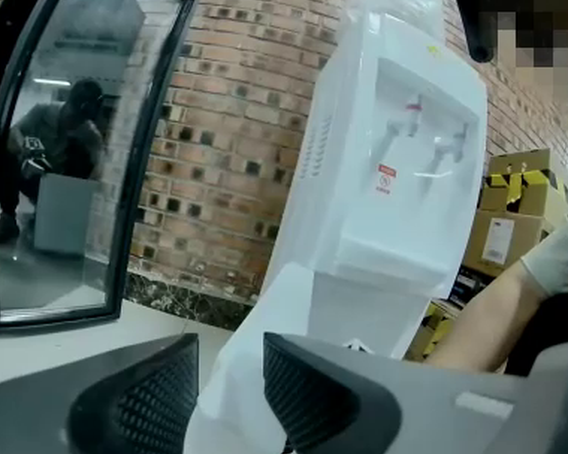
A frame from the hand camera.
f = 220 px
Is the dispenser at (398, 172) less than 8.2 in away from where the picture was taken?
no

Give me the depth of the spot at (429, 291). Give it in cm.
Roughly 38 cm.

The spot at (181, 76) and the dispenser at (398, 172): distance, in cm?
71 cm or so.

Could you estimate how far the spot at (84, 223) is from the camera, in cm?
Maybe 43 cm.

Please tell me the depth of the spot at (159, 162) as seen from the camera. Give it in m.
The depth is 0.64 m.

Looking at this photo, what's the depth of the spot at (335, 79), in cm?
Roughly 40 cm from the viewpoint.

